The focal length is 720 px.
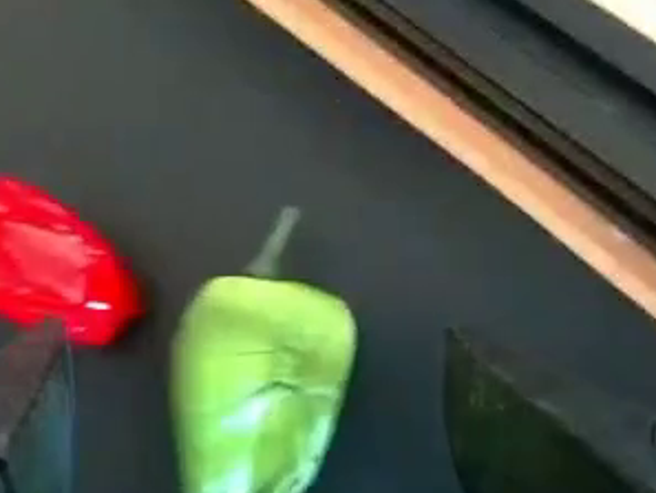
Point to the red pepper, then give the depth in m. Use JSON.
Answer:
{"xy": [27, 264], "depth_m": 0.122}

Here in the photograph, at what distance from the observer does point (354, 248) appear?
13.2 cm

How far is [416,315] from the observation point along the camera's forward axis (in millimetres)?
129

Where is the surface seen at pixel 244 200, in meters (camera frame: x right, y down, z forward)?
(-0.016, -0.009, 0.137)

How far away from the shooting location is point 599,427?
7.4 cm

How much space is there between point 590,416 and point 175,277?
82 mm

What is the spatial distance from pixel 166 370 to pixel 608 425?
0.270ft

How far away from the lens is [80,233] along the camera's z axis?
124 millimetres

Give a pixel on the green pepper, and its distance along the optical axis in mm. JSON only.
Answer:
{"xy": [261, 392], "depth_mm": 113}

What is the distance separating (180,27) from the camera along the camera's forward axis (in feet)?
0.47

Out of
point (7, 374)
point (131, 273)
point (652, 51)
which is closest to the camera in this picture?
point (7, 374)

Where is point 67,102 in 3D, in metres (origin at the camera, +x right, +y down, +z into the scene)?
(-0.055, -0.030, 0.145)

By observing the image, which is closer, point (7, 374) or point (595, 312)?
point (7, 374)

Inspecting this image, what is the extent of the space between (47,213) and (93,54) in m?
0.04

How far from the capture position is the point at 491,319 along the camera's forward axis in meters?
0.13

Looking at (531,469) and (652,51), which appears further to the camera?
(652,51)

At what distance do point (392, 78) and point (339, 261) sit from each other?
34mm

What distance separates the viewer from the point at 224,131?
139 mm

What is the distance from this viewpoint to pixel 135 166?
141 millimetres
